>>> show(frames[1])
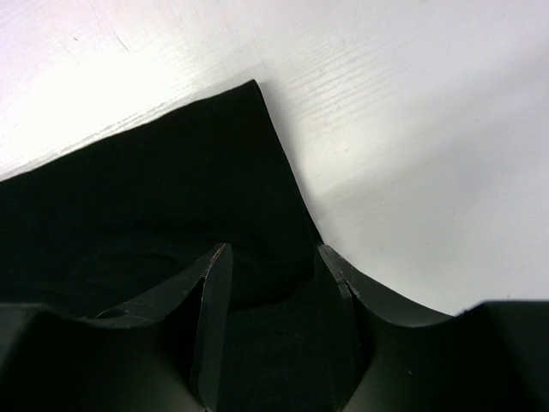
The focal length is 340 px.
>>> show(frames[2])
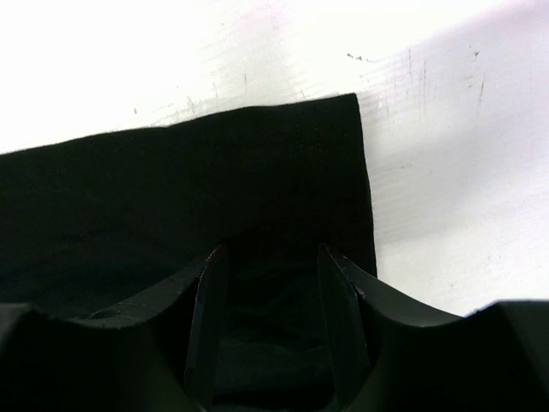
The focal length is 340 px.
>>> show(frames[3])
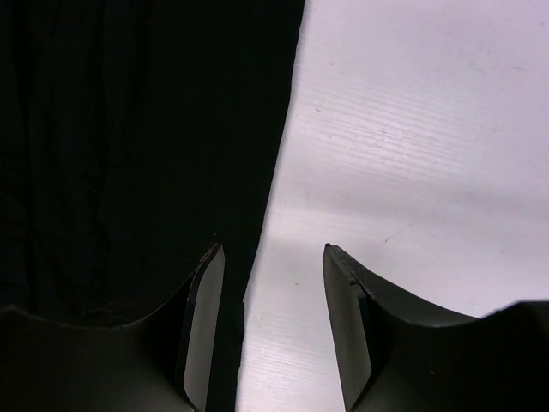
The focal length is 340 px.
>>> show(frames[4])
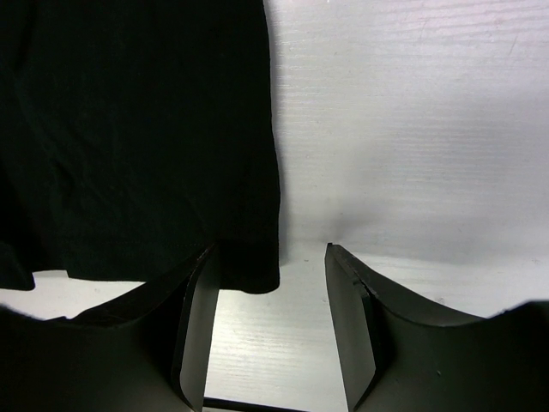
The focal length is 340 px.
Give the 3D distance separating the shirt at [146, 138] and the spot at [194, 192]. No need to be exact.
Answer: Approx. 3 centimeters
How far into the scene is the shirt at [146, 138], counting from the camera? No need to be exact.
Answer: Approx. 15 centimeters
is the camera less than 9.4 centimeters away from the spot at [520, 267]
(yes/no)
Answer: No
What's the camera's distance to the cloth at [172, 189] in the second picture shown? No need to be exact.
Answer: Approx. 15 centimeters
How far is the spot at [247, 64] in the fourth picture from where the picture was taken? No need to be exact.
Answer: Approx. 13 centimeters
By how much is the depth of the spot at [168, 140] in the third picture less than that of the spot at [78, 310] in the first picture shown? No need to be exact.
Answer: 5 centimeters
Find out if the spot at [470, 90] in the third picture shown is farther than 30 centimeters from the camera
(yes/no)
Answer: No
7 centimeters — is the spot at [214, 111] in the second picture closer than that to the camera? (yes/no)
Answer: No
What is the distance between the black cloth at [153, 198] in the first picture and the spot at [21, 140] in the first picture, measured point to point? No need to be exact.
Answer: Approx. 9 centimeters
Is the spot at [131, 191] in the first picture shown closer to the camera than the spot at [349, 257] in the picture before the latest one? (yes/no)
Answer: No
